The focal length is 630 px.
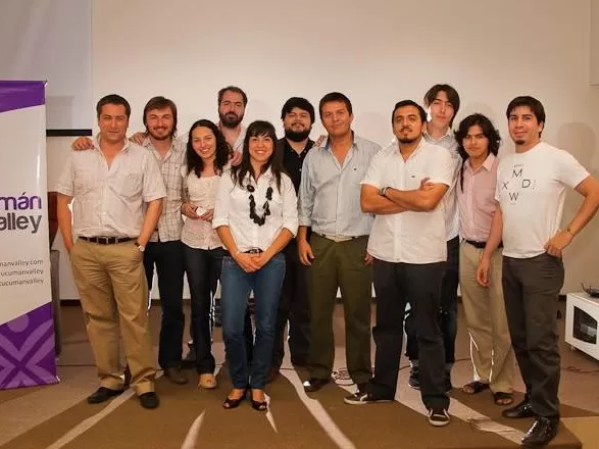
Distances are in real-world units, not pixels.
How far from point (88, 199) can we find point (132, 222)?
0.27 metres

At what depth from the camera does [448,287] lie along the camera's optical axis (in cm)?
379

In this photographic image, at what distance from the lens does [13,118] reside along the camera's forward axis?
375 centimetres

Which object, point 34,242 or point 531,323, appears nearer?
point 531,323

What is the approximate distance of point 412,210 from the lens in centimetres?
324

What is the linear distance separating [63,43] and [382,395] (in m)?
4.59

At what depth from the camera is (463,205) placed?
3.63 m

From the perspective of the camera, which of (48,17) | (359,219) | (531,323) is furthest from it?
(48,17)

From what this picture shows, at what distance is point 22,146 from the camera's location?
3.77m

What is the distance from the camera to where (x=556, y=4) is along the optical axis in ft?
21.1

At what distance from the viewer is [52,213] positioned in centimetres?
500

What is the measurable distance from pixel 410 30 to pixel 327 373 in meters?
3.94

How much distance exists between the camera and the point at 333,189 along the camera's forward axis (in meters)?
3.64

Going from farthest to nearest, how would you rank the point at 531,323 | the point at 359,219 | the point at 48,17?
1. the point at 48,17
2. the point at 359,219
3. the point at 531,323

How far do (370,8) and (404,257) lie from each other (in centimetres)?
386

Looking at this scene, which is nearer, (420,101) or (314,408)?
(314,408)

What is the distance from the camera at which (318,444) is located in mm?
3043

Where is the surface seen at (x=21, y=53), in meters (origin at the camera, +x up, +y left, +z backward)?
(1.63, 2.65, -5.99)

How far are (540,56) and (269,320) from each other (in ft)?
15.1

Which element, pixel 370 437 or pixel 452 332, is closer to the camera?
pixel 370 437

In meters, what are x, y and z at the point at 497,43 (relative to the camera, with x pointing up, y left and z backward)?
(1.85, -2.03, -6.43)

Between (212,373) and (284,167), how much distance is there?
4.41ft

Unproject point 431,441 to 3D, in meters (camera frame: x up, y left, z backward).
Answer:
(-1.06, -0.64, -3.07)
